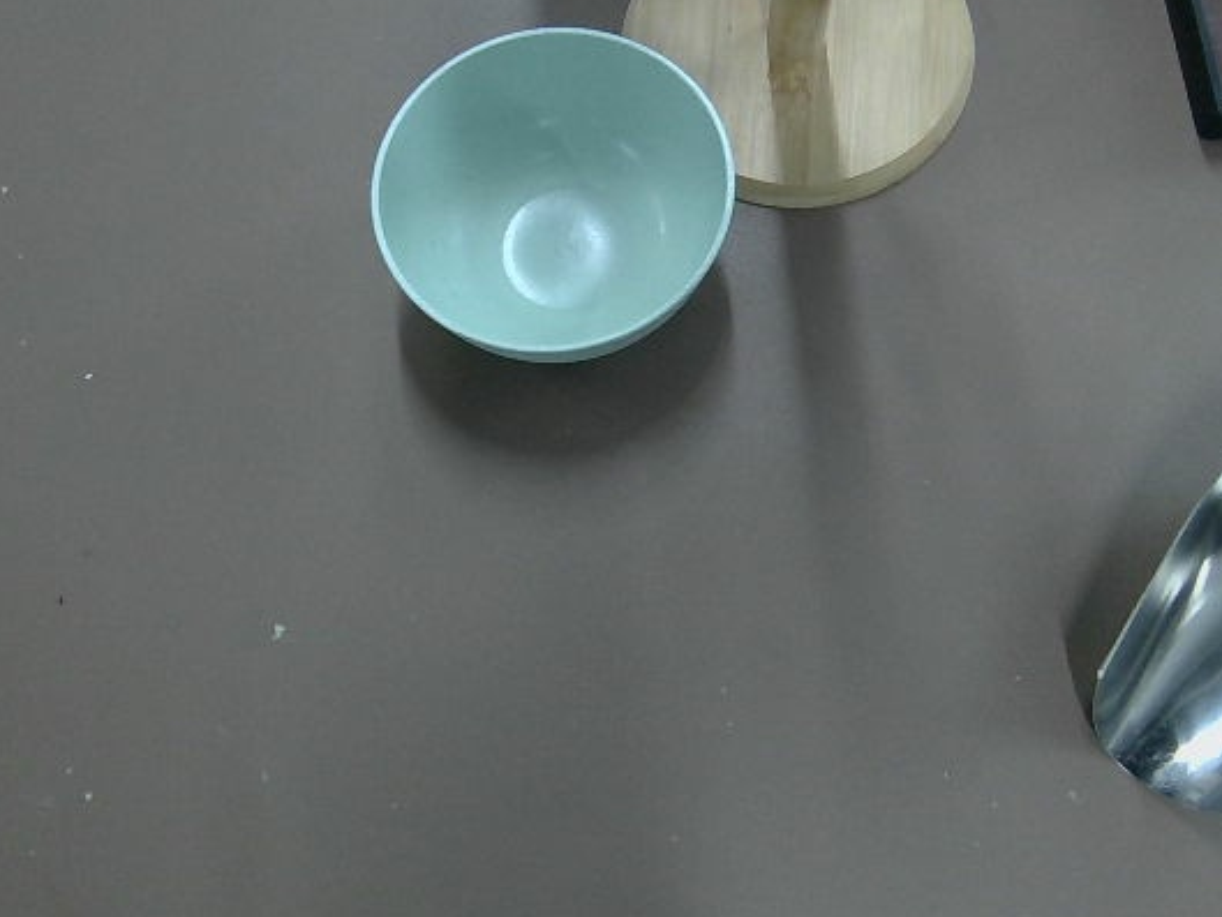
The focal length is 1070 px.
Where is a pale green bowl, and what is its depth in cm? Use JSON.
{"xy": [555, 169], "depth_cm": 43.9}
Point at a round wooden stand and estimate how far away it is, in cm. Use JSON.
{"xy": [802, 3], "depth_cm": 41.5}
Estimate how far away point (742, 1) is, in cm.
46.0
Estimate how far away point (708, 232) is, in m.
0.395
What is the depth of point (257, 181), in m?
0.463
